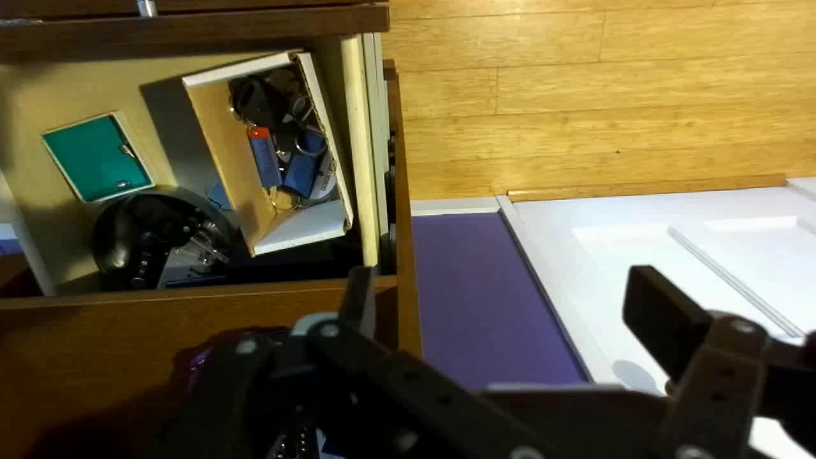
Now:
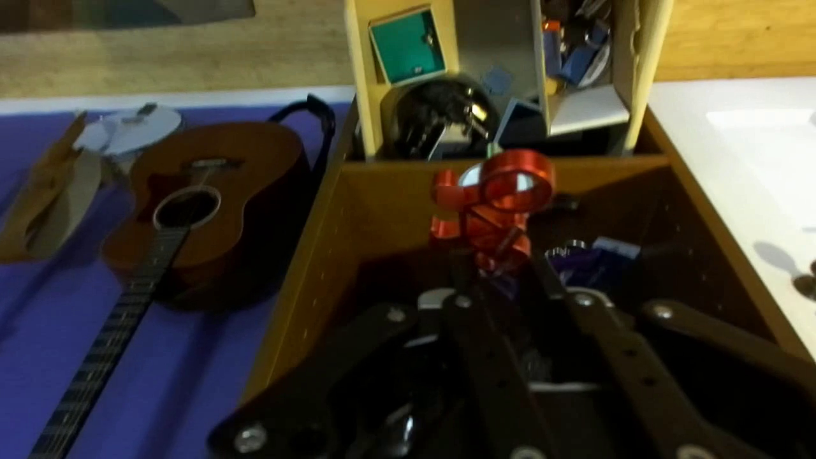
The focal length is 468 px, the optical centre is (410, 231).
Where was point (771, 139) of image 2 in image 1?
[631, 253]
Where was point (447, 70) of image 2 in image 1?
[156, 184]
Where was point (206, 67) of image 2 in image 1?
hidden
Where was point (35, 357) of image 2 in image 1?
out of view
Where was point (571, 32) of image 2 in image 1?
[283, 140]
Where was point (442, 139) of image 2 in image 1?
[171, 265]
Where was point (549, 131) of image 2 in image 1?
[253, 250]
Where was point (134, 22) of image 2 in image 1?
out of view
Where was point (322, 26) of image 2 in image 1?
hidden
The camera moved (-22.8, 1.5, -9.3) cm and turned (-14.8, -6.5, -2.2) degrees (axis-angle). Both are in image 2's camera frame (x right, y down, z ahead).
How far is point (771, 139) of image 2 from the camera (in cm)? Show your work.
In image 1: (631, 253)
Lens distortion: small
With the camera's turn undone = (631, 253) rotated by (14.8, 6.5, 2.2) degrees = (707, 138)
Disparity in x = 707 − 771 = -64 px
Pixels from centre = 707 − 410 = 297 px
Depth = (focal length × move right − pixels from centre × move ahead) ÷ disparity = (468 × (-22.8) − 297 × (-9.3)) ÷ (-64) = (-10670.4 − (-2762.1)) ÷ (-64) = -7908.3 ÷ (-64) = 123.6 cm
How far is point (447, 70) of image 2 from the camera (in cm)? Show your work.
In image 1: (156, 184)
Lens distortion: small
With the camera's turn undone = (156, 184) rotated by (14.8, 6.5, 2.2) degrees = (212, 53)
Disparity in x = 212 − 447 = -235 px
Pixels from centre = 212 − 410 = -198 px
Depth = (focal length × move right − pixels from centre × move ahead) ÷ disparity = (468 × (-22.8) − (-198) × (-9.3)) ÷ (-235) = (-10670.4 − 1841.4) ÷ (-235) = -12511.8 ÷ (-235) = 53.2 cm
